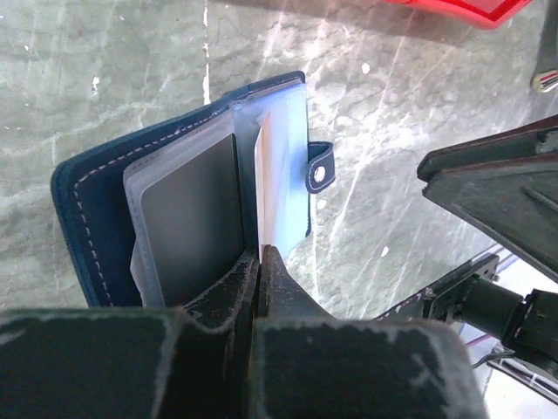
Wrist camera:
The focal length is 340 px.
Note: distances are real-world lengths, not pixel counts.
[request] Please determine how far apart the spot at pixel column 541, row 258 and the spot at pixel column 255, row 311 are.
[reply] 13.3 cm
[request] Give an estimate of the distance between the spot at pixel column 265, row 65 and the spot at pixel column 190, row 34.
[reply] 4.3 cm
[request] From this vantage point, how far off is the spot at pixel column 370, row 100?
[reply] 23.8 cm
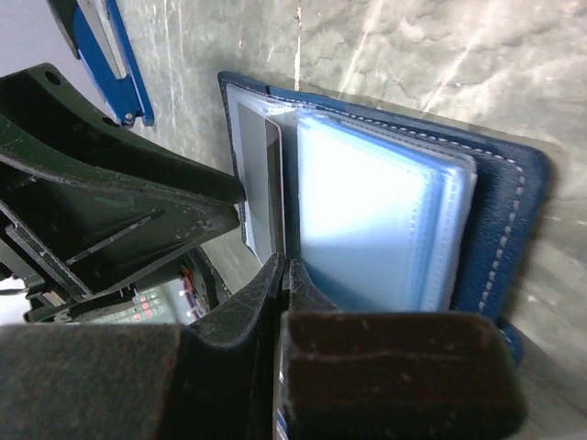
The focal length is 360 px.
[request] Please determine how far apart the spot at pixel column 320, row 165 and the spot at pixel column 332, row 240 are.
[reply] 2.5 cm
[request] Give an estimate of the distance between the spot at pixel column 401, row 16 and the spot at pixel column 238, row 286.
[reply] 23.9 cm
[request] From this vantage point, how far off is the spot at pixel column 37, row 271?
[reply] 16.8 cm
